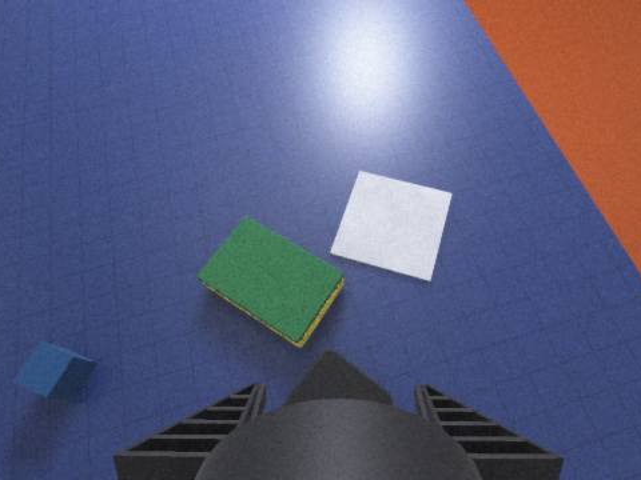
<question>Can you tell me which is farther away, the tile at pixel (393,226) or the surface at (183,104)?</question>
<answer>The surface at (183,104)</answer>
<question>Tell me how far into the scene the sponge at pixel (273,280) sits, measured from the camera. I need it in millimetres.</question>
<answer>351 millimetres</answer>
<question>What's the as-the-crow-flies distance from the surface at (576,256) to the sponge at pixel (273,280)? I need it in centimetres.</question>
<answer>26.6 centimetres</answer>
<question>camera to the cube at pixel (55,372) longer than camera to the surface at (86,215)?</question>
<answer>No</answer>
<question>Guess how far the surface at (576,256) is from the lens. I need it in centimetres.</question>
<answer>35.9 centimetres</answer>
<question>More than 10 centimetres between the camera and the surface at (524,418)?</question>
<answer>Yes</answer>
